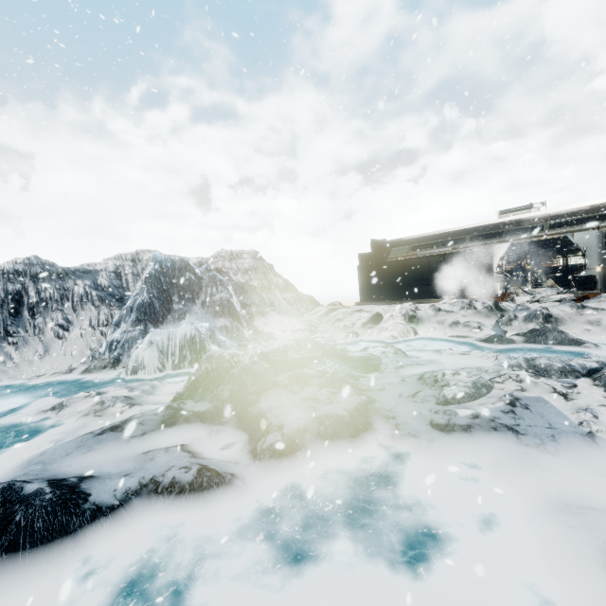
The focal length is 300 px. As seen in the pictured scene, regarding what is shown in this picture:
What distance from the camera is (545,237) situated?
48.6ft

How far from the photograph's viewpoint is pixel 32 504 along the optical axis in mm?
3320

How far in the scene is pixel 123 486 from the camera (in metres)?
3.85

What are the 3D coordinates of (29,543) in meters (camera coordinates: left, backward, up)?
(2.78, -3.09, -2.46)

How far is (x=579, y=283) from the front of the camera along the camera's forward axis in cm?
2006

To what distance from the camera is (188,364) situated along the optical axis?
10.5 meters

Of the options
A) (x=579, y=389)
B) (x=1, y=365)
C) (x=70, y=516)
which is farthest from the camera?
(x=1, y=365)

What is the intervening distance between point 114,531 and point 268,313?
14.6m

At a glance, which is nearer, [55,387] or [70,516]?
[70,516]

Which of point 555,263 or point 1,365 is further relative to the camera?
point 555,263

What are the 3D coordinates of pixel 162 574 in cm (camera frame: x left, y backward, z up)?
(140, -303, -271)

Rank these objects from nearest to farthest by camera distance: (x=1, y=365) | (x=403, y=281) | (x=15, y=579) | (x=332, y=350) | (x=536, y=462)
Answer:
(x=15, y=579) < (x=536, y=462) < (x=332, y=350) < (x=1, y=365) < (x=403, y=281)

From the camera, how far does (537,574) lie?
8.61 ft

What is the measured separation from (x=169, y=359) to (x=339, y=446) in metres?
8.02

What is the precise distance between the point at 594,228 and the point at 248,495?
58.4 ft

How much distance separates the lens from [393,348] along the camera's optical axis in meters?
9.70

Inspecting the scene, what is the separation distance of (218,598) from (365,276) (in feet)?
66.5

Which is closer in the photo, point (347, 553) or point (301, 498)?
point (347, 553)

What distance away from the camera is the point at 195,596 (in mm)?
2779

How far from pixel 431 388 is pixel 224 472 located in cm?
427

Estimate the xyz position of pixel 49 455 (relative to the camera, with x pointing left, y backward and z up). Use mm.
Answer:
(4147, -4961, -2504)

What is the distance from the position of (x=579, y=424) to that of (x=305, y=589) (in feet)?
14.7

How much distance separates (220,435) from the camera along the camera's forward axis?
17.5 ft
